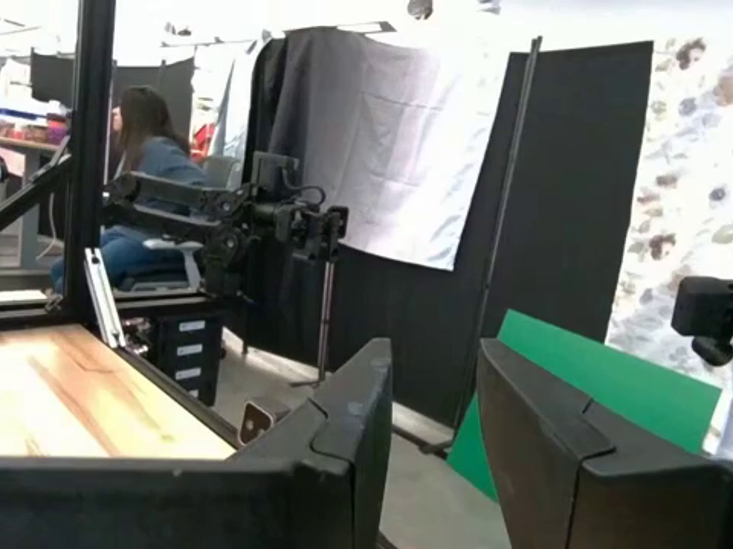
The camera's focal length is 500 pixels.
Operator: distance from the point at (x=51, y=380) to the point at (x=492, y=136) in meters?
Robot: 2.0 meters
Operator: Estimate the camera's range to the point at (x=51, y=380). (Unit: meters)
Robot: 0.6 meters
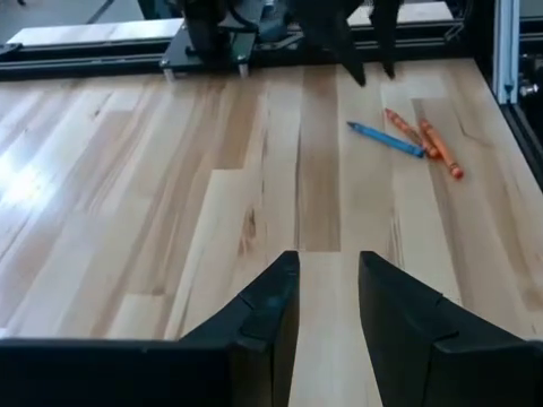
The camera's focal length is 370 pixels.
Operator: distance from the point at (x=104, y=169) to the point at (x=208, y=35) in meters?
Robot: 0.2 meters
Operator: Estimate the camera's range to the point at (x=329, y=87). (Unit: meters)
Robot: 0.5 meters
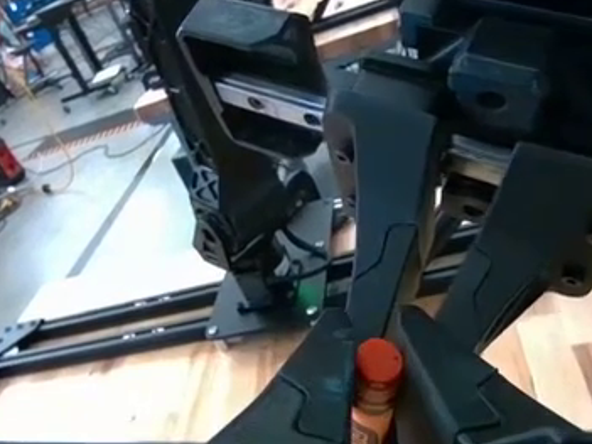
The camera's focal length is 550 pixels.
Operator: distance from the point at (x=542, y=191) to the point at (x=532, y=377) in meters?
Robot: 0.3 meters
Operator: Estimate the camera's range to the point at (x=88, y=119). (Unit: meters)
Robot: 5.3 meters
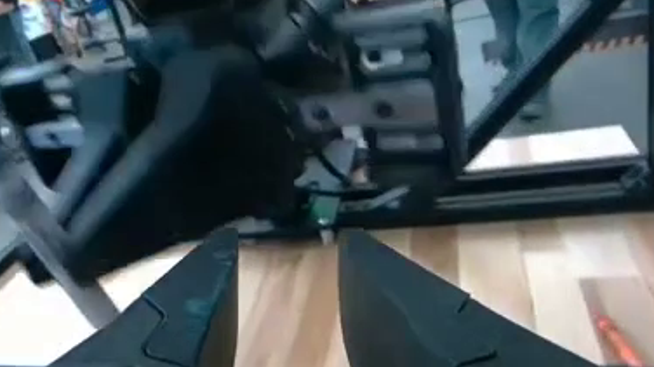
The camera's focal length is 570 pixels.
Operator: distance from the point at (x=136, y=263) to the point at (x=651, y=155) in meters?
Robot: 0.5 meters
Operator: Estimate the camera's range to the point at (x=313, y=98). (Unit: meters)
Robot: 0.2 meters
